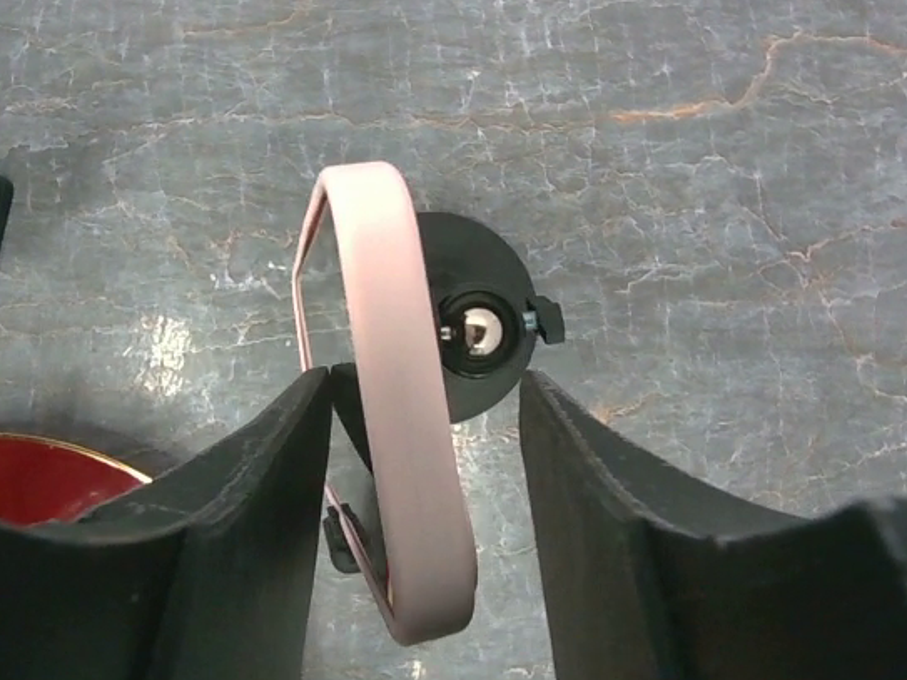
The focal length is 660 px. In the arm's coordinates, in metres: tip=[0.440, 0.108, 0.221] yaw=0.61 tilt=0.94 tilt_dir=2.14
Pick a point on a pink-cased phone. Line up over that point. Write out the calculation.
Pink-cased phone: at (398, 391)
Spot straight below the gripper: (428, 383)
Error right in the image ≈ -0.007 m
Error up in the image ≈ 0.001 m
Image right, in the arm's axes = (cos(yaw), sin(yaw)) = (cos(0.61), sin(0.61)) = (0.820, 0.573)
Image up, in the arm's axes = (-sin(yaw), cos(yaw)) = (-0.573, 0.820)
Move = error right × image right + error up × image up = -0.007 × (0.820, 0.573) + 0.001 × (-0.573, 0.820) = (-0.006, -0.003) m
New position = tip + move = (0.440, 0.108) + (-0.006, -0.003) = (0.434, 0.105) m
Distance to move = √((-0.006)² + (-0.003)²) = 0.007 m
Lined up before moving (within 0.02 m)? 0.007 < 0.02, so yes
